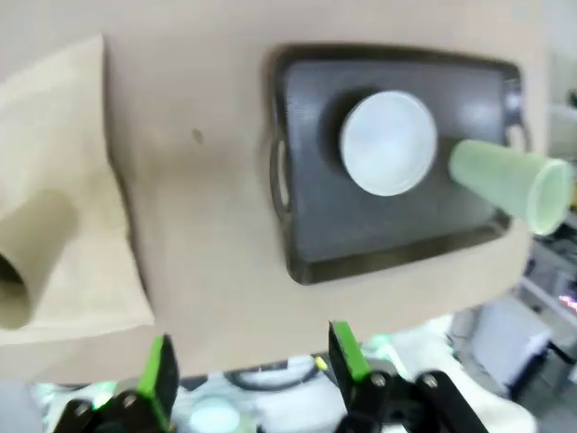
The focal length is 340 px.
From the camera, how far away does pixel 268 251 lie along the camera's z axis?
1.401ft

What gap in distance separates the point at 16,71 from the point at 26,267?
23.9cm

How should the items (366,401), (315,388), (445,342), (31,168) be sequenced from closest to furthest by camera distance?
(366,401) < (31,168) < (445,342) < (315,388)

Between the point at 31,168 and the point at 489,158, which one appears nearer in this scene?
the point at 31,168

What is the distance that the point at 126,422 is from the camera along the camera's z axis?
3.46 inches

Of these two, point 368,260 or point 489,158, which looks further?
point 368,260

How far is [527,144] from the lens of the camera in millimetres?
433

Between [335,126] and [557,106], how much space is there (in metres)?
1.838

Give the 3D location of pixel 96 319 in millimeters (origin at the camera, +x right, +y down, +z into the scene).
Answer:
(-258, 139, 389)

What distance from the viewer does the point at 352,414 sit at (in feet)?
0.298

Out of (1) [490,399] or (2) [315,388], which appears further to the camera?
(2) [315,388]

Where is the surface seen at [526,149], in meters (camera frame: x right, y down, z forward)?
(0.386, -0.110, 0.447)

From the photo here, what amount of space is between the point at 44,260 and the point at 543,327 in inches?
92.26

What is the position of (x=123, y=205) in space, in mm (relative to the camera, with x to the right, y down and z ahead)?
(-190, -13, 358)

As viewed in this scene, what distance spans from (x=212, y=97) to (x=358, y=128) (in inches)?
6.64

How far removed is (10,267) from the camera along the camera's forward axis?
0.266 m

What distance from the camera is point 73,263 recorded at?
0.358 m

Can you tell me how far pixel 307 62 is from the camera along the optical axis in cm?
34.7

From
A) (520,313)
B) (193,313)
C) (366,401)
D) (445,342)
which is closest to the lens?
(366,401)

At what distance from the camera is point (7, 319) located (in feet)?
0.704

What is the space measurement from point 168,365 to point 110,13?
34.5cm

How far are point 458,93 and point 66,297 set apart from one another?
23.27 inches

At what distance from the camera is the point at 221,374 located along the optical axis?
2.217ft
